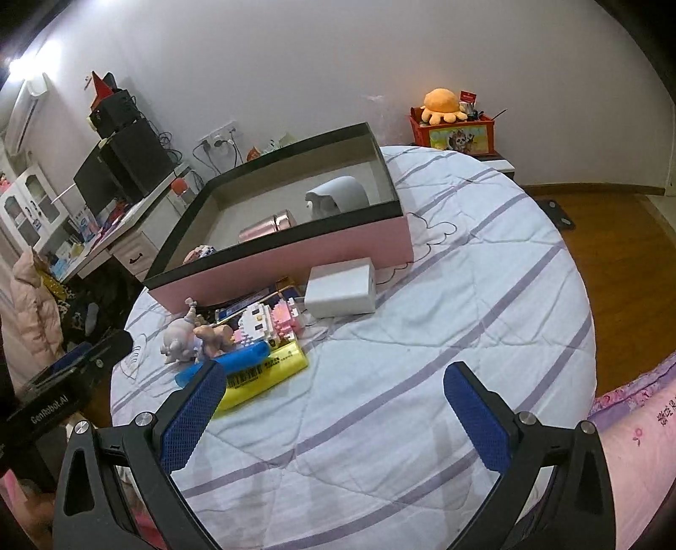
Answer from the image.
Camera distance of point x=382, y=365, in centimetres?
Around 16.0 cm
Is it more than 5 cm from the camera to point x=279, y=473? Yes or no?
Yes
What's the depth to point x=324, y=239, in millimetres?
Around 194 mm
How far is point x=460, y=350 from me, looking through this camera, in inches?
Around 5.8 in
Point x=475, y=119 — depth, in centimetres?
Around 76.6 cm
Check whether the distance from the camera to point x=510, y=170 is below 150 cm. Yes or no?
Yes
